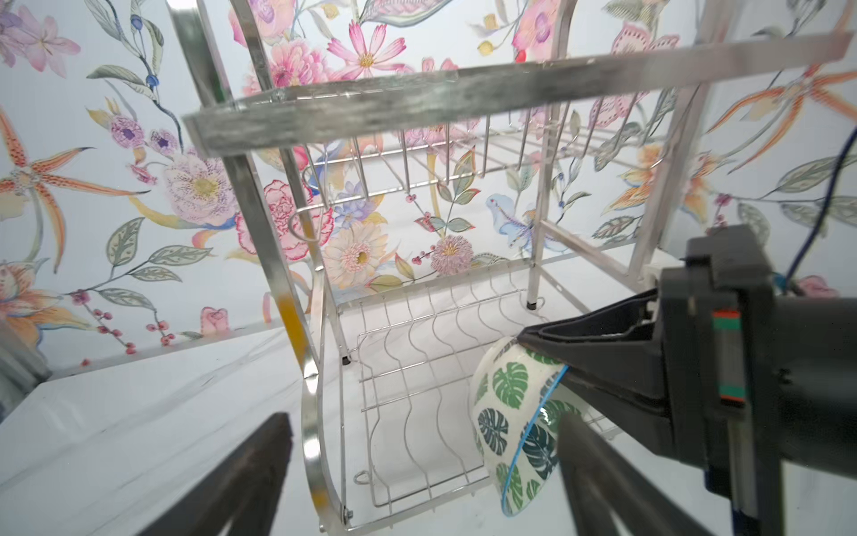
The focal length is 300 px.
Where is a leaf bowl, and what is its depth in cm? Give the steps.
Position in the image: (505, 408)
Opposite edges: (489, 473), (546, 358)
Size in pixels = √((546 - 489)² + (473 - 358)²) = 128 px
Actual size ≈ 6.6 cm
Depth = focal length × actual size / size in pixels = 300 × 6.6 / 128 = 15.5 cm
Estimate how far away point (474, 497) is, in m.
0.29
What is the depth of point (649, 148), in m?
0.60
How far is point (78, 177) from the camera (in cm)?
40.9
